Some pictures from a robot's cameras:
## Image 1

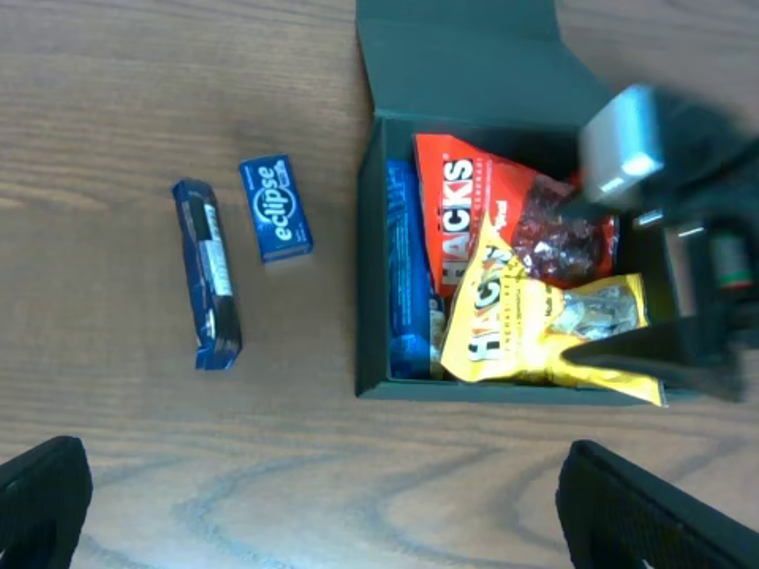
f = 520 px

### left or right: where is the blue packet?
Left.

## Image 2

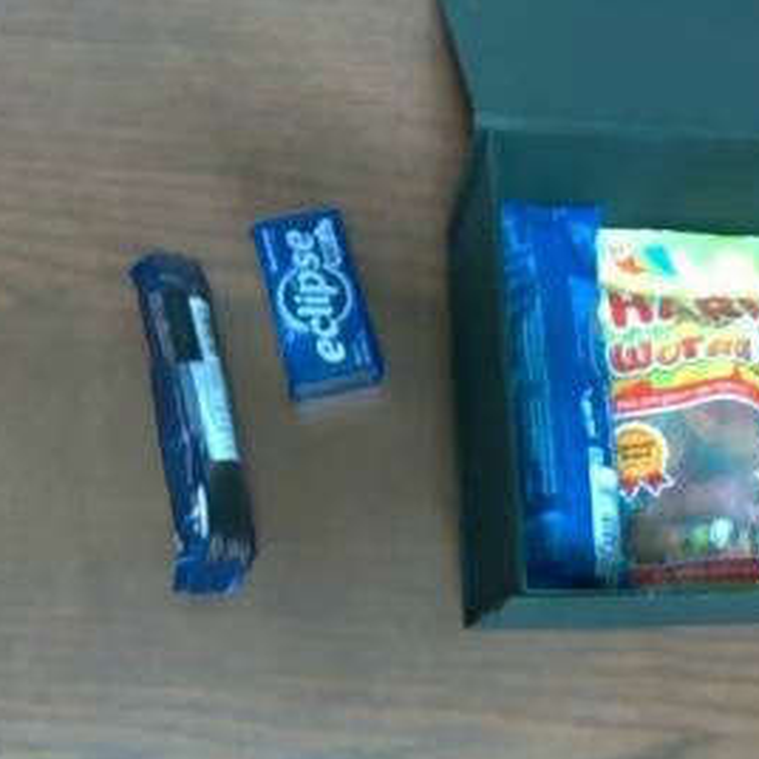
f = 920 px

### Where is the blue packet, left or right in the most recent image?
Right.

